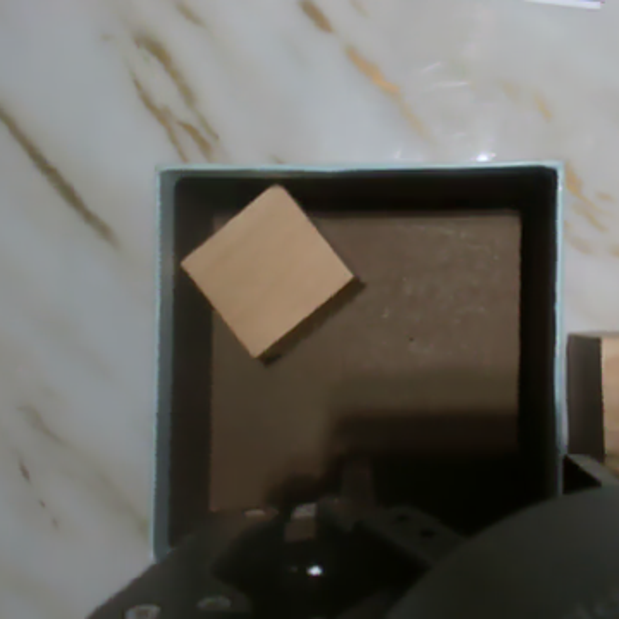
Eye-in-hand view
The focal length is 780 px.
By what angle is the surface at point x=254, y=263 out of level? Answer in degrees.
4
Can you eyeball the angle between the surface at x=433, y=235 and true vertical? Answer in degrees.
90
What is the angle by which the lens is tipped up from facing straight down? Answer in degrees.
7
